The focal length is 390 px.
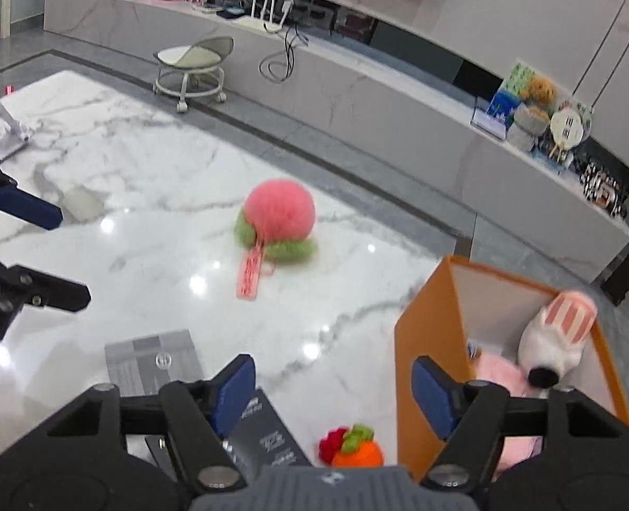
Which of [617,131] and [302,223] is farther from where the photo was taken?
[617,131]

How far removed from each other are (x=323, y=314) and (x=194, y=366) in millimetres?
152

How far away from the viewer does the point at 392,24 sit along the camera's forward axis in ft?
4.782

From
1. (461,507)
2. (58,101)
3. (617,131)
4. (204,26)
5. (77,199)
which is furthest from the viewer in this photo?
(204,26)

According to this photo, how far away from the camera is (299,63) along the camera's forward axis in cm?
145.2

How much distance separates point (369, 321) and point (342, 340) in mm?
45

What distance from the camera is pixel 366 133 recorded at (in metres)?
1.518

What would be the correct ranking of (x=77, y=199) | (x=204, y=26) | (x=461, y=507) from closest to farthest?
1. (x=461, y=507)
2. (x=77, y=199)
3. (x=204, y=26)

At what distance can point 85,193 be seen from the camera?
16.54 inches

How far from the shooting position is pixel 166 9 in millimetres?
1519

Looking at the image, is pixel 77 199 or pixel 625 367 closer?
pixel 77 199

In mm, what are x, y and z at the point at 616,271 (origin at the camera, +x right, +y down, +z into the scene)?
(1344, 58, 1375)

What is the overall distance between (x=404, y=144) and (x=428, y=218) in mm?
330

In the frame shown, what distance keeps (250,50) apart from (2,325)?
163.8 centimetres

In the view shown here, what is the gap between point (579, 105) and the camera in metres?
1.248

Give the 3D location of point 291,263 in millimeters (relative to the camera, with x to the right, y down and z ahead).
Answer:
(-27, 9, 450)

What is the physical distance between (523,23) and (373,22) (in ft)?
2.094

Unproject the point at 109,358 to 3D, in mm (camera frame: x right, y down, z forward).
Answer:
(-178, 86, 298)

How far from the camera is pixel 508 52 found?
51.18 inches

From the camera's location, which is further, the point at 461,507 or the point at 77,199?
the point at 77,199

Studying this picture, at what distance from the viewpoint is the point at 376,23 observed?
148.3 cm

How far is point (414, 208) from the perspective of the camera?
1380 millimetres

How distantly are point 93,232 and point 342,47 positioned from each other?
4.951 feet
